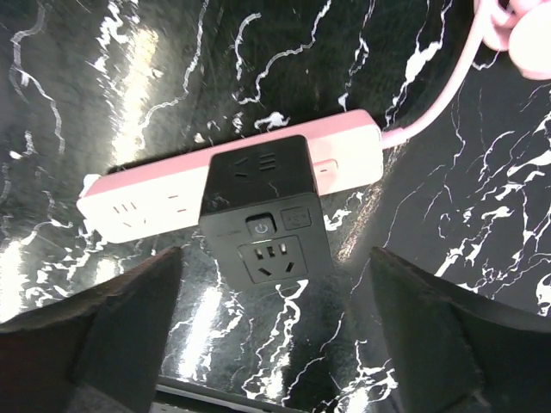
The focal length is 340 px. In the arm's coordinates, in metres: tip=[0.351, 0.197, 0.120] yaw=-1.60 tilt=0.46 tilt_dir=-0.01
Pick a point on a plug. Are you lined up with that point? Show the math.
Plug: pixel (261, 217)
Going straight down, the gripper lands at: (275, 238)
Offset right in the picture ≈ -0.006 m
Offset up in the picture ≈ 0.012 m
Picture right, in the arm's axes = (cos(yaw), sin(yaw)) = (cos(-1.60), sin(-1.60)) = (-0.029, -1.000)
Picture up, in the arm's axes = (-sin(yaw), cos(yaw)) = (1.000, -0.029)
Move = offset right * picture right + offset up * picture up = -0.006 * (-0.029, -1.000) + 0.012 * (1.000, -0.029) = (0.012, 0.006) m
New position = tip + move = (0.351, 0.197) + (0.012, 0.006) = (0.363, 0.203) m
Length of the move = sqrt(0.012^2 + 0.006^2) = 0.013 m
Lined up (within 0.02 m)? 0.013 < 0.02, so yes
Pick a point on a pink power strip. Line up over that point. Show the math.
Pink power strip: pixel (144, 201)
Going straight down, the gripper lands at: (275, 238)
Offset right in the picture ≈ -0.090 m
Offset up in the picture ≈ -0.008 m (as if seen from straight overhead; perspective puts the point's pixel above the landing spot)
Picture right, in the arm's axes = (cos(yaw), sin(yaw)) = (cos(-1.60), sin(-1.60)) = (-0.029, -1.000)
Picture up, in the arm's axes = (-sin(yaw), cos(yaw)) = (1.000, -0.029)
Move = offset right * picture right + offset up * picture up = -0.090 * (-0.029, -1.000) + (-0.008) * (1.000, -0.029) = (-0.005, 0.090) m
New position = tip + move = (0.351, 0.197) + (-0.005, 0.090) = (0.346, 0.287) m
Length of the move = sqrt((-0.005)^2 + 0.090^2) = 0.090 m
Lined up to begin with (within 0.02 m)? 0.090 >= 0.02, so no
